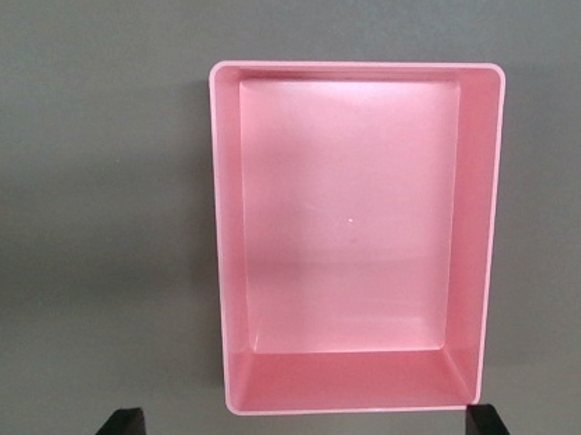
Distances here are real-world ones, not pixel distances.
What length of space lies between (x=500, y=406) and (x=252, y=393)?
0.30 m

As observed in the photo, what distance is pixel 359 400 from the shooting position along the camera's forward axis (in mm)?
525

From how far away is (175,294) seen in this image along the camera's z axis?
59.2 centimetres

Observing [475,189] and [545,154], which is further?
[545,154]

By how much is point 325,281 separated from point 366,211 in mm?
88

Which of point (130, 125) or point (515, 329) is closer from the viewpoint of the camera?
point (130, 125)

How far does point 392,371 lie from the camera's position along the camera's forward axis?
1.865ft

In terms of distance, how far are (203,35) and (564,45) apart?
13.89 inches

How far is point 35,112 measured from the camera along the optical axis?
0.55 m

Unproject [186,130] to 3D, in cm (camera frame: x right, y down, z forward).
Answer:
(-10.1, -8.6, 54.8)

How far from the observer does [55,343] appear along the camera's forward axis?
24.10 inches

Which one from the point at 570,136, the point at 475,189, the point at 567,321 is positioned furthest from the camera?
the point at 567,321

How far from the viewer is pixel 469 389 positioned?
20.41 inches

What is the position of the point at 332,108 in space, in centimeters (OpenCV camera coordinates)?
(4.2, -10.8, 53.6)

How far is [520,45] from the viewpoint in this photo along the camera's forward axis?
0.51 meters

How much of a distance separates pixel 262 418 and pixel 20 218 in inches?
13.32

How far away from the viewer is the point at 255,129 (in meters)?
0.55

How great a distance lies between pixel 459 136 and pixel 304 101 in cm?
15.9

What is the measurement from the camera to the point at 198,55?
529mm

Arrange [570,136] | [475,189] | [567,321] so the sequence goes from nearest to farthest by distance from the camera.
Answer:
[475,189] → [570,136] → [567,321]

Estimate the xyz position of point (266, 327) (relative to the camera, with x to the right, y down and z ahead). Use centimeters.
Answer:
(-2.5, 12.1, 60.0)

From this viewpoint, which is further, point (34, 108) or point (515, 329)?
point (515, 329)

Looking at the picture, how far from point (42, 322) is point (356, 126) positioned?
394 mm
